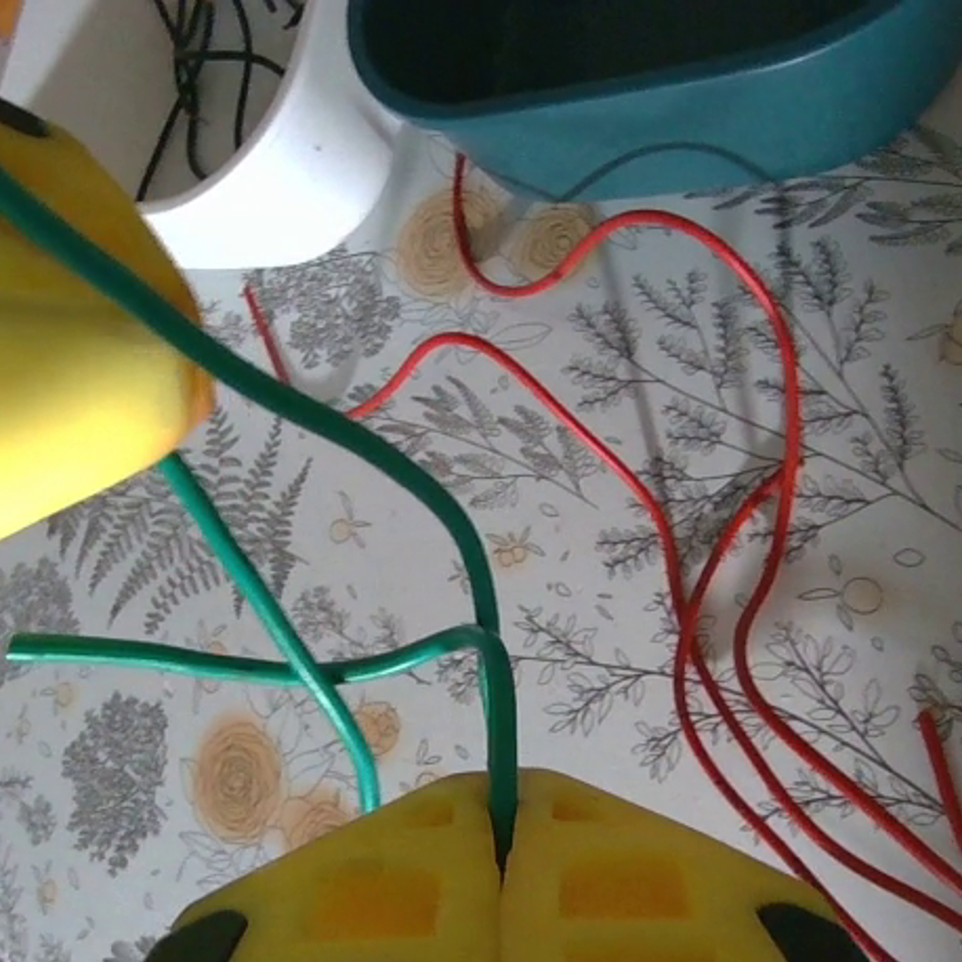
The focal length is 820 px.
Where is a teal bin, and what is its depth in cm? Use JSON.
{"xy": [593, 99], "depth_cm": 18.2}
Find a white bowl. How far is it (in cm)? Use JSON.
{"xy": [89, 64], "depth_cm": 33.5}
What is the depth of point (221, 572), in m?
0.30
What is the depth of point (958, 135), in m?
0.21
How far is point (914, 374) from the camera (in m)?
0.20
